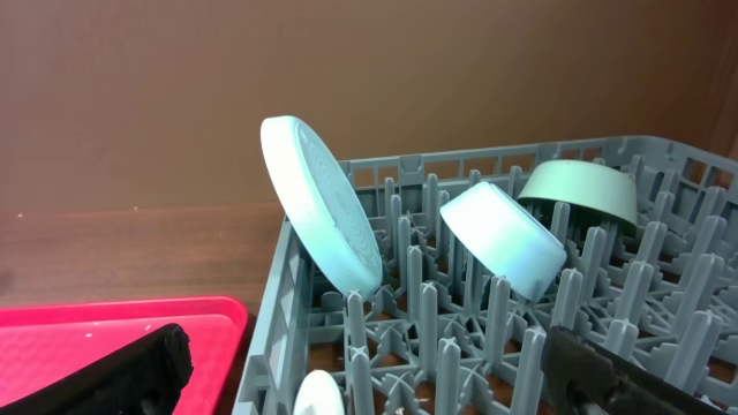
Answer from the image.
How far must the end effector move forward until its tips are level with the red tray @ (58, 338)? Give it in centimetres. 20.7
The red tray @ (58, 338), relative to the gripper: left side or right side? left
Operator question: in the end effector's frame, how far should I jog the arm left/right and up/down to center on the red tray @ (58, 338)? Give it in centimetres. left by 30.8, then down by 20.2
